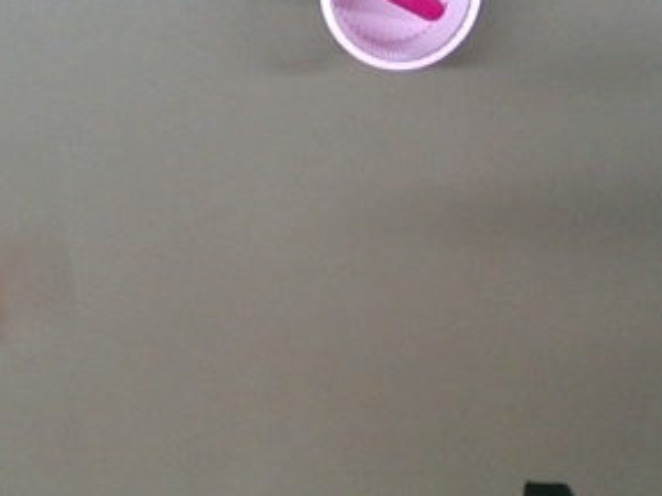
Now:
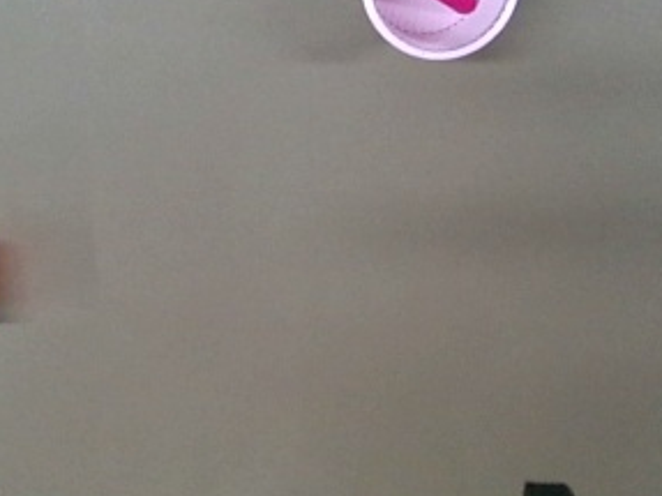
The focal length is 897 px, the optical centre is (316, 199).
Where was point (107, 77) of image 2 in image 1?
[75, 95]
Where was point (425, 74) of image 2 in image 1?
[390, 84]
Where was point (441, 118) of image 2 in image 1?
[413, 126]
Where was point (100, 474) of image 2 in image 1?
[84, 492]
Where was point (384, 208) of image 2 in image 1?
[359, 219]
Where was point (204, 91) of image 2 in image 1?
[173, 106]
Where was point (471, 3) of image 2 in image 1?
[439, 9]
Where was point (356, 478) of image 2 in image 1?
[341, 490]
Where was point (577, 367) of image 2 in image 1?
[561, 373]
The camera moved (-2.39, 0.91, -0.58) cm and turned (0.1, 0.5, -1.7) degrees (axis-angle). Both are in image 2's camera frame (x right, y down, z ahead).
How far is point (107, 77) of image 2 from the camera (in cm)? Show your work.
Match in image 1: (75, 95)
Lens distortion: small
With the camera's turn undone = (75, 95) rotated by (-0.1, -0.5, 1.7) degrees = (70, 89)
Shift in x = 70 − 107 = -37 px
Pixels from centre = 70 − 316 = -246 px
Depth = (focal length × move right − pixels from centre × move ahead) ÷ shift = (897 × (-2.39) − (-246) × (-0.58)) ÷ (-37) = (-2143.83 − 142.68) ÷ (-37) = -2286.51 ÷ (-37) = 61.8 cm
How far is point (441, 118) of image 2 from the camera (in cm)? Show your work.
Match in image 1: (413, 126)
Lens distortion: small
With the camera's turn undone = (413, 126) rotated by (-0.1, -0.5, 1.7) degrees = (407, 130)
Shift in x = 407 − 441 = -34 px
Pixels from centre = 407 − 316 = 91 px
Depth = (focal length × move right − pixels from centre × move ahead) ÷ shift = (897 × (-2.39) − 91 × (-0.58)) ÷ (-34) = (-2143.83 − (-52.78)) ÷ (-34) = -2091.05 ÷ (-34) = 61.5 cm
